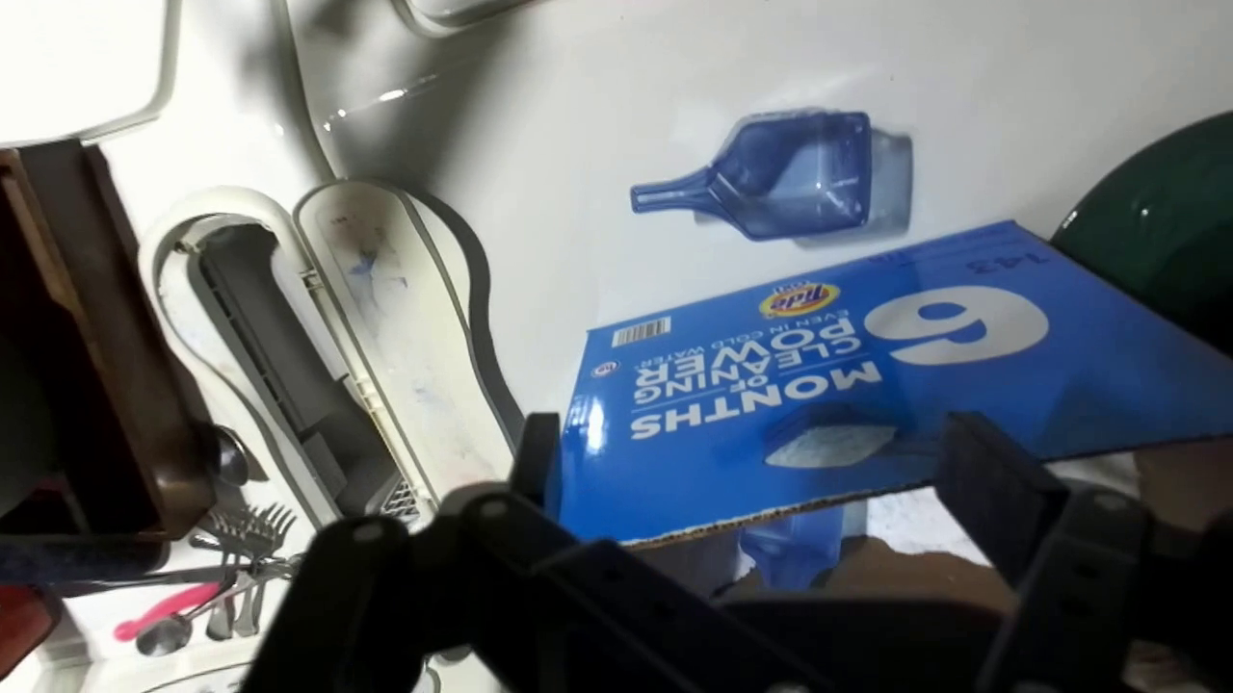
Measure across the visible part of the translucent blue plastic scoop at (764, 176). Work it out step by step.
Real size ≈ 13.3 cm
Endpoints: (631, 190), (870, 166)
Size in the image = √((870 - 631)² + (190 - 166)²) = 240 px
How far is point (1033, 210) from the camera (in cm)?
44.8
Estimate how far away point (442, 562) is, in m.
0.111
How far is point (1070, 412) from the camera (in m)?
0.263
